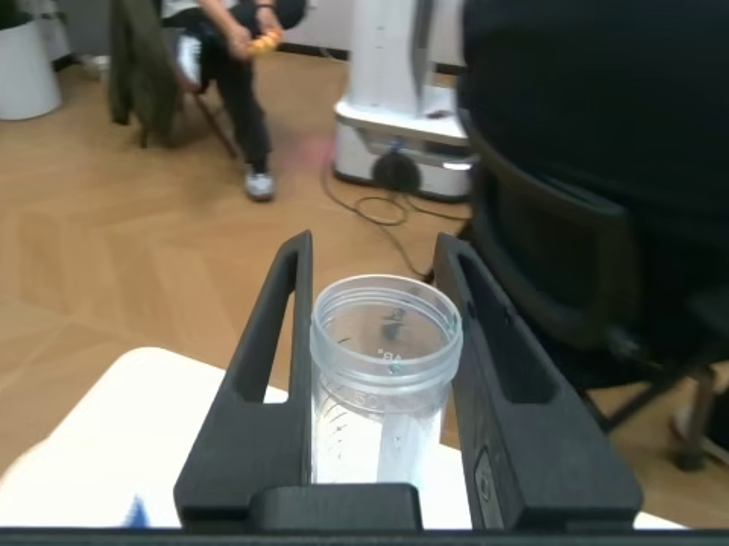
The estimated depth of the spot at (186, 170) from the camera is 2015 mm.
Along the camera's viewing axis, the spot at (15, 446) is 1102 mm out.
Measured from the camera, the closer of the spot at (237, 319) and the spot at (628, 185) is the spot at (628, 185).
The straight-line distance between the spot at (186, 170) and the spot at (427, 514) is 1934 mm.
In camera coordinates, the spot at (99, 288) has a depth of 1489 mm.
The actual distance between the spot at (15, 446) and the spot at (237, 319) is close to 622 mm.
